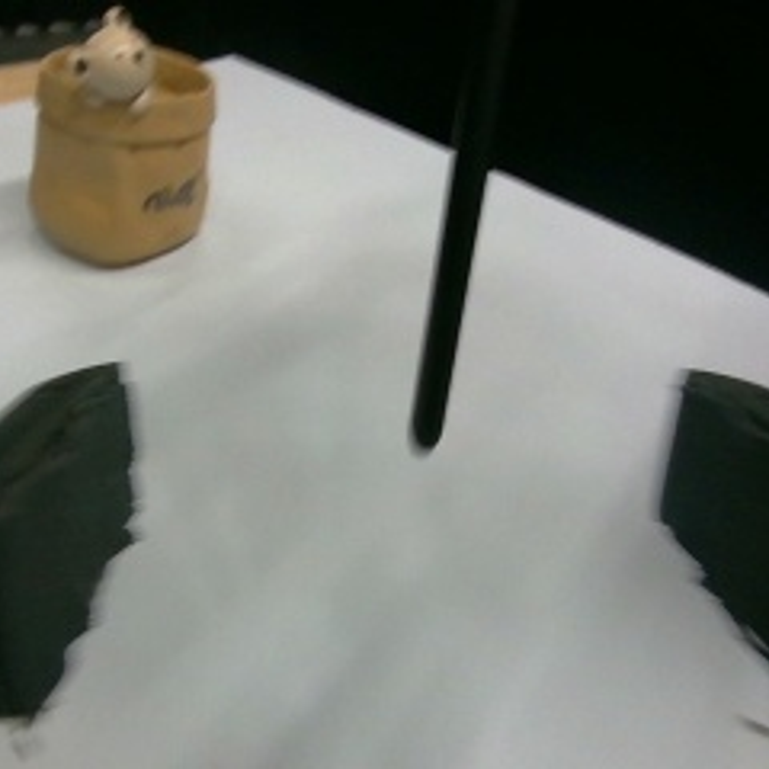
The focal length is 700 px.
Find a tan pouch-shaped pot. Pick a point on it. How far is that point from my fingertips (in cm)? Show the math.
Where the fingertips would meet: pixel (392, 431), depth ≈ 11.4 cm
Tan pouch-shaped pot: pixel (123, 155), depth ≈ 29.3 cm
Forward = object depth - fingertip depth = 29.3 - 11.4 = 17.9 cm
Right of the fingertips ≈ -9.8 cm
Down from the fingertips ≈ -10.4 cm
Total distance = sqrt(forward^2 + right^2 + down^2) = sqrt(17.9^2 + (-9.8)^2 + (-10.4)^2) = 22.9 cm
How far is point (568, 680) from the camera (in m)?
0.215
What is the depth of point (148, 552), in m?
0.217
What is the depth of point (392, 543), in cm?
24.0
